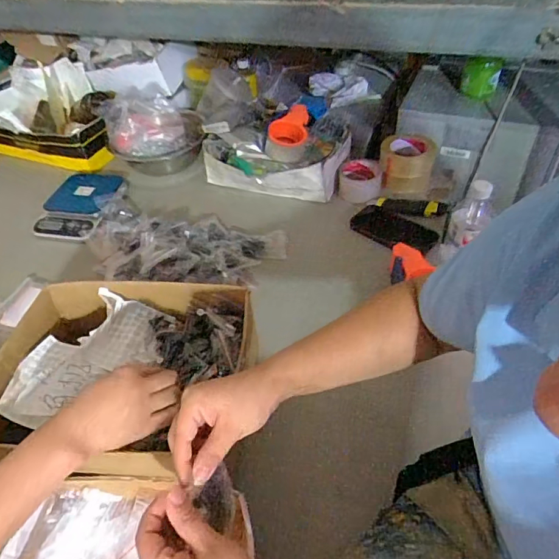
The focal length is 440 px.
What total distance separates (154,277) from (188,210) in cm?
29.1

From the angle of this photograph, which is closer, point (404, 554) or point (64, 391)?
point (404, 554)

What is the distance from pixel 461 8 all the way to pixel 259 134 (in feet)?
1.479

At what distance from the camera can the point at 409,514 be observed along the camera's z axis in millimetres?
457

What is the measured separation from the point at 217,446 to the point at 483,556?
0.266 m

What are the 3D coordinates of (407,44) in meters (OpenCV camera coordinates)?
(0.248, -0.453, 0.859)

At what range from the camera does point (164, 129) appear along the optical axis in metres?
1.132

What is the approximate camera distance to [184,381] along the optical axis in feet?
1.948

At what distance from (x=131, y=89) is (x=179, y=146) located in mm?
273

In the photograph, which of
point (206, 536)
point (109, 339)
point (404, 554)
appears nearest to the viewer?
point (206, 536)

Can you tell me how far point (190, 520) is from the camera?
360 millimetres

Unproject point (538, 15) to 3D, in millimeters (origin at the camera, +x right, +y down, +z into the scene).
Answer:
(439, -447, 753)

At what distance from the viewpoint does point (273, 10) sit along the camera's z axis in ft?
3.048

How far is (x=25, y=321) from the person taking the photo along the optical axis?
637mm

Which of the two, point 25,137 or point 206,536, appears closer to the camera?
point 206,536

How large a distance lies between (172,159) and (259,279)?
515mm

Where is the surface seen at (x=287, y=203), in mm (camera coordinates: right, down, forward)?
(18, -172, 1000)

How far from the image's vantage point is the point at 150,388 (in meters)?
0.488

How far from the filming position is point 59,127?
3.872ft

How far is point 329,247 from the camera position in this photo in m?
0.924

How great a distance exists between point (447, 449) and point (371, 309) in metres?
0.199

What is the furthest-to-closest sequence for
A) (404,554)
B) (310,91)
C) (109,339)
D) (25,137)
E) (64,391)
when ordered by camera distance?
(310,91), (25,137), (109,339), (64,391), (404,554)

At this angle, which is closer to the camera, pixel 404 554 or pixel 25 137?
pixel 404 554
